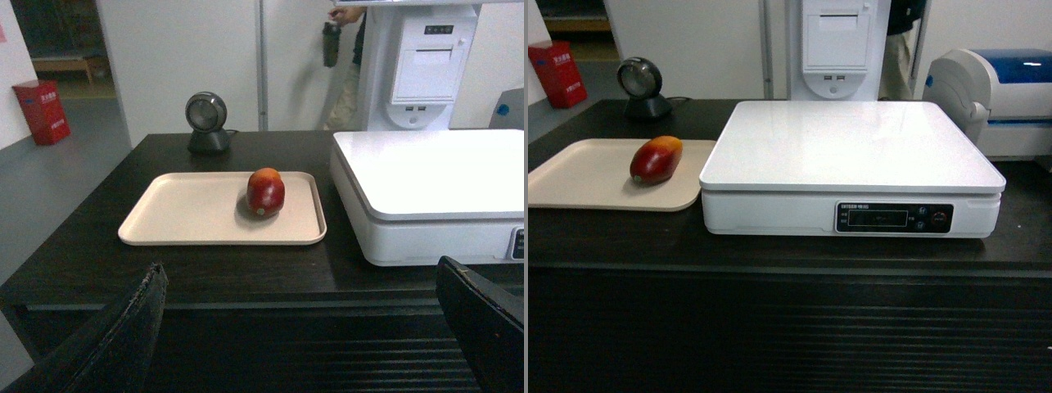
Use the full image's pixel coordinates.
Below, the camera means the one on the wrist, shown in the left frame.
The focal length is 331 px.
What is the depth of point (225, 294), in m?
0.388
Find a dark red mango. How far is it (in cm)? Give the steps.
Location: (266, 192)
Opposite edges: (246, 192), (285, 192)
Size in pixels = 285 − 246 = 39 px
Real size ≈ 5.9 cm
Distance from the camera = focal length × real size / size in pixels = 331 × 5.9 / 39 = 50.1 cm
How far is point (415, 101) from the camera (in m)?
0.618
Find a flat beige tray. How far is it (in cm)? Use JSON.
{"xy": [189, 213], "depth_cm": 53.7}
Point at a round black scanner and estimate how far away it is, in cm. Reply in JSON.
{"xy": [206, 122], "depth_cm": 74.6}
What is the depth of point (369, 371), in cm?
43.4
